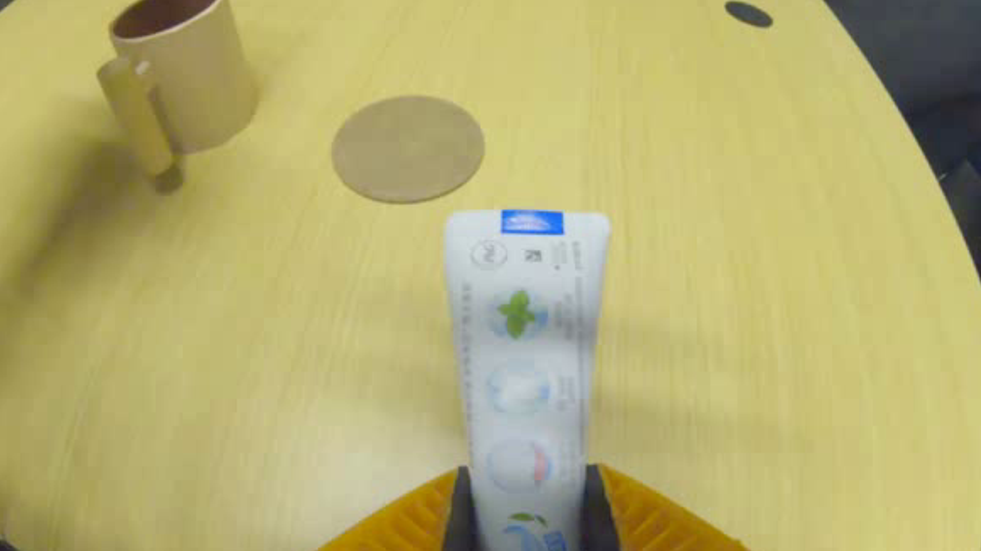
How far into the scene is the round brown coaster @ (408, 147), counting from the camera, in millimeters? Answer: In this image, the depth of the round brown coaster @ (408, 147) is roughly 320 millimeters.
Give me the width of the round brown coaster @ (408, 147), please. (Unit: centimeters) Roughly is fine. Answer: The estimated width of the round brown coaster @ (408, 147) is 10 centimeters.
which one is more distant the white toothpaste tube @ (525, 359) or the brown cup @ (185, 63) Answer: When the white toothpaste tube @ (525, 359) and the brown cup @ (185, 63) are compared by camera distance, the farther is the brown cup.
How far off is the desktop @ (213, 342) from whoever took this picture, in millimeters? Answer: Along the camera's viewing axis, the desktop @ (213, 342) is 232 millimeters out.
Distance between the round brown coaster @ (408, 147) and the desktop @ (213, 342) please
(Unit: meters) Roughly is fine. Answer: The real-world distance between the round brown coaster @ (408, 147) and the desktop @ (213, 342) is approximately 0.17 meters.
